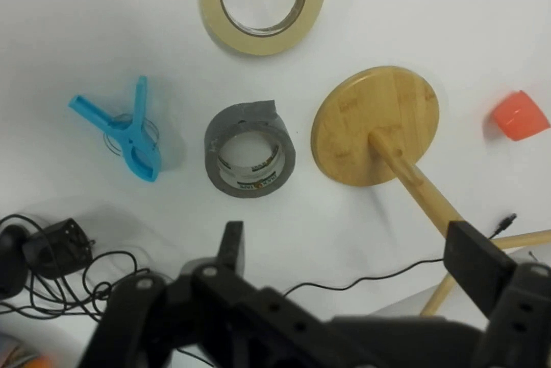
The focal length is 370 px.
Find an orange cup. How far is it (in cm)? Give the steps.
Location: (517, 115)
Opposite edges: (505, 99), (533, 134)
Span in pixels = sqrt((533 - 505)**2 + (134 - 99)**2) = 45 px
Physical span ~ 5.6 cm
Depth = focal length * physical span / span in pixels = 370 * 5.6 / 45 = 46.0 cm
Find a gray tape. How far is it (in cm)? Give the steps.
Location: (252, 182)
Opposite edges: (232, 106), (262, 195)
Span in pixels = sqrt((262 - 232)**2 + (195 - 106)**2) = 94 px
Physical span ~ 11.0 cm
Depth = focal length * physical span / span in pixels = 370 * 11.0 / 94 = 43.3 cm
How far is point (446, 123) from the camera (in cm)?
49.7
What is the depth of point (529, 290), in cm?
10.2
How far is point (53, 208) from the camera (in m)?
0.473
